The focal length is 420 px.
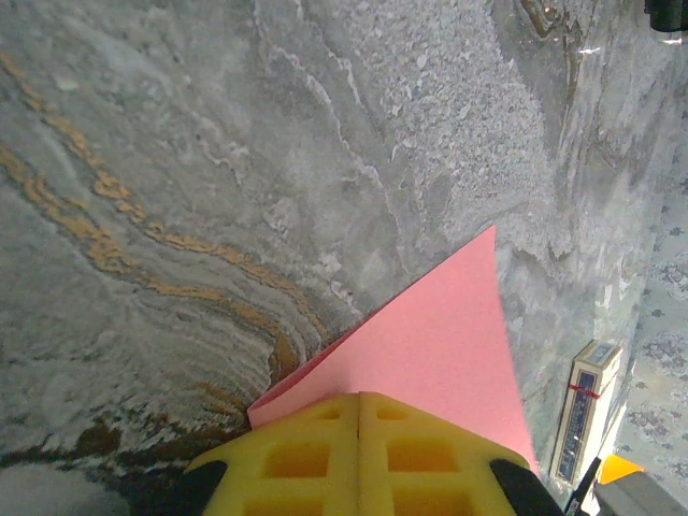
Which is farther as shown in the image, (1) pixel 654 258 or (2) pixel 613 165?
(1) pixel 654 258

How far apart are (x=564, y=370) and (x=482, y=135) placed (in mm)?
204

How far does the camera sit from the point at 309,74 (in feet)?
0.226

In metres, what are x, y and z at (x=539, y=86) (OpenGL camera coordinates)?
(0.064, 0.058, -0.141)

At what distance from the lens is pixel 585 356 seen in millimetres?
279

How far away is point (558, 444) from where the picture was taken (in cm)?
28.5

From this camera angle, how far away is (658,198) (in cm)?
43.4

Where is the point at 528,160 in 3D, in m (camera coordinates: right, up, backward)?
(0.063, 0.034, -0.147)

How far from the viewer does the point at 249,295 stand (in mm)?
69

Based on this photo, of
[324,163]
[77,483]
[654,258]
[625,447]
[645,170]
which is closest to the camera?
[77,483]

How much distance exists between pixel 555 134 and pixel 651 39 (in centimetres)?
16.7

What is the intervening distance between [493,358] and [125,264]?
0.142 metres

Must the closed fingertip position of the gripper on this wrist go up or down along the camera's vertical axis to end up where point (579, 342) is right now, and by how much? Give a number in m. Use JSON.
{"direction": "down", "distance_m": 0.021}

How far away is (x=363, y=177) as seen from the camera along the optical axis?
8.4cm

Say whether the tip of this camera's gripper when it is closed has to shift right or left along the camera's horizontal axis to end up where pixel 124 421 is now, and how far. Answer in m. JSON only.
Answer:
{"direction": "left", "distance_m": 0.032}

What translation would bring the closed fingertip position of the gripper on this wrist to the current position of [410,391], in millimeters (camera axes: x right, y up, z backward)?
(15, -2, -23)

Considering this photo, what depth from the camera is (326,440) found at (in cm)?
7.0

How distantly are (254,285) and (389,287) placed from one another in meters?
0.039

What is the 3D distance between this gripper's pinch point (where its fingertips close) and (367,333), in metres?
0.018

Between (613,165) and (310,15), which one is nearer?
(310,15)

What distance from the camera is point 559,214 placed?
0.187 meters

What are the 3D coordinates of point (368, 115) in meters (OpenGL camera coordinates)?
(0.004, 0.028, -0.082)

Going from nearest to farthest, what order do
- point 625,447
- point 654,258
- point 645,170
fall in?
point 645,170 < point 654,258 < point 625,447

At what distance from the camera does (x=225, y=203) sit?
2.46 inches

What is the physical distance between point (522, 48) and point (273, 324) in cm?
11.3

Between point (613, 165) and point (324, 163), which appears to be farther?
point (613, 165)

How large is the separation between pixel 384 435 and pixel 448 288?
0.195 ft
